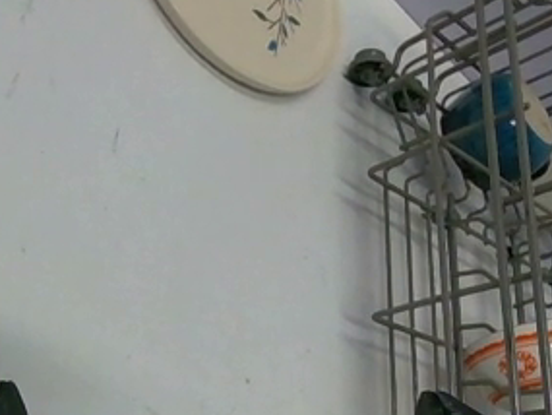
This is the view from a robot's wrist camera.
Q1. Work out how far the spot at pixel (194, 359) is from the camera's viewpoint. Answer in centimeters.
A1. Looks like 42.6 cm.

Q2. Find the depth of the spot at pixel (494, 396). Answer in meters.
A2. The spot at pixel (494, 396) sits about 0.554 m away.

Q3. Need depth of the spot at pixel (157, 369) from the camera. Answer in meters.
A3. Its depth is about 0.405 m.

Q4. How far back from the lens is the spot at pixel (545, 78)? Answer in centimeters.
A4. I'd say 71.5 cm.

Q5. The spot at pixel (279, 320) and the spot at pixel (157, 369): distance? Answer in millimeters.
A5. Somewhere around 108 mm.

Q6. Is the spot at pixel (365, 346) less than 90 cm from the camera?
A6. Yes.

